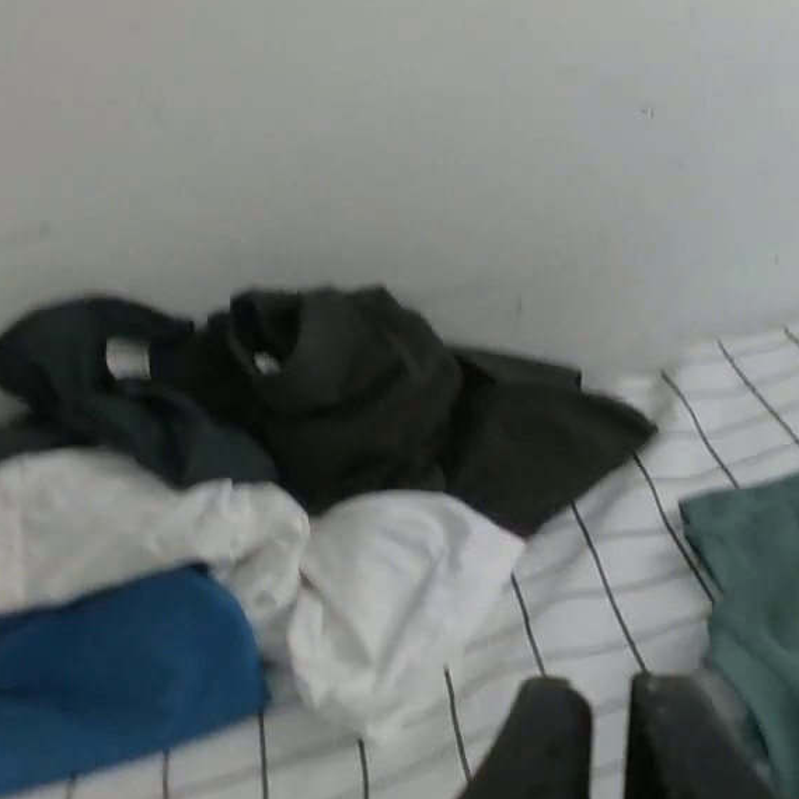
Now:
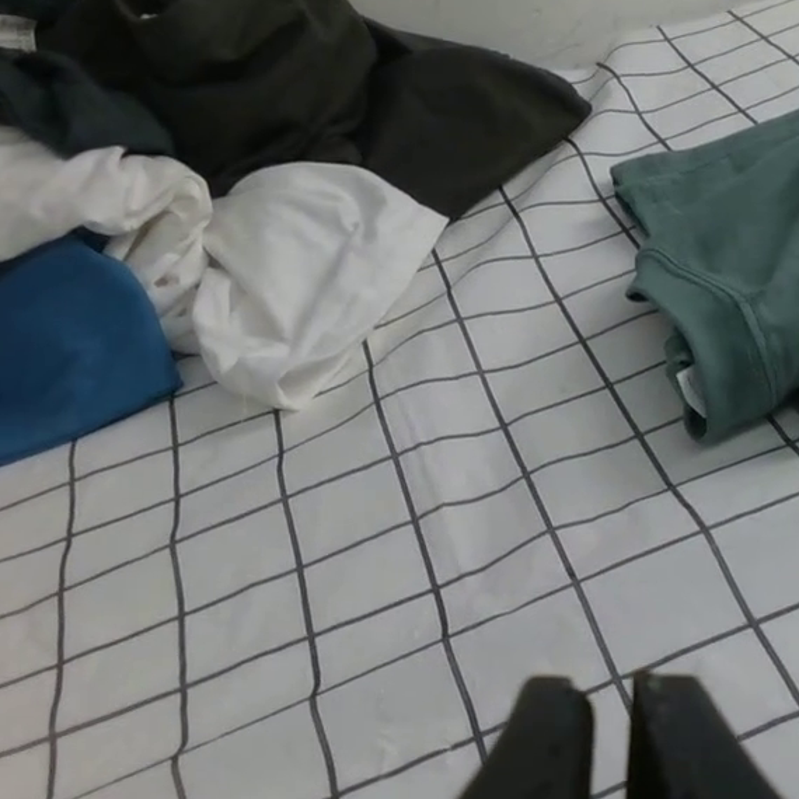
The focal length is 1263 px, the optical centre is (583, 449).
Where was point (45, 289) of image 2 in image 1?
[151, 607]
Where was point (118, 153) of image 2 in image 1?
[228, 488]
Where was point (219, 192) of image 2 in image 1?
[316, 516]
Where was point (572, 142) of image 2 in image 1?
[640, 461]
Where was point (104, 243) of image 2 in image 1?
[209, 568]
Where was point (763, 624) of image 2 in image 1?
out of view
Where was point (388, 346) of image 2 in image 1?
[469, 676]
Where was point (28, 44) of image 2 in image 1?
[143, 368]
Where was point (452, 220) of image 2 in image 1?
[527, 539]
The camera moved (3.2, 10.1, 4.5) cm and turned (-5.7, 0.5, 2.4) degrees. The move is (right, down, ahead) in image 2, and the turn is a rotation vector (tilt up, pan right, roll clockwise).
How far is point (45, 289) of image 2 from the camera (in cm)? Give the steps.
In image 1: (151, 607)
Lens distortion: small
Corrected for the turn = (151, 607) rotated by (5.7, -0.5, -2.4) degrees = (147, 499)
Parallax in y = 499 − 289 = 210 px
Pixels from centre = 499 − 449 = 50 px
Depth = (focal length × move down − pixels from centre × move ahead) / parallax = (1263 × 10.1 − 50 × 4.5) / 210 = (12756.3 − 225) / 210 = 12531.3 / 210 = 59.7 cm
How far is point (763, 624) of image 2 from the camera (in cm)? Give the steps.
In image 1: out of view, so can't triangulate
Depth by eye ≈ 40.2 cm
